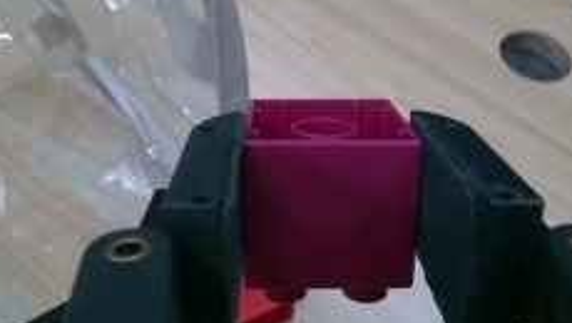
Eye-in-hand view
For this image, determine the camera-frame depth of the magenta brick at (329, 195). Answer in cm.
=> 9.5 centimetres.
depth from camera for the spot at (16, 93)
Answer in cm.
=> 34.2 centimetres.
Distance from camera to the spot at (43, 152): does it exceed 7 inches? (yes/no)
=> Yes.
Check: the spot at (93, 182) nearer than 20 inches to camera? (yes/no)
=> Yes.
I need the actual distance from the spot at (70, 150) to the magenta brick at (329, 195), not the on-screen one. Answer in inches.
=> 10.4 inches.
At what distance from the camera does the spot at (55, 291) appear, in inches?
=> 10.9 inches.
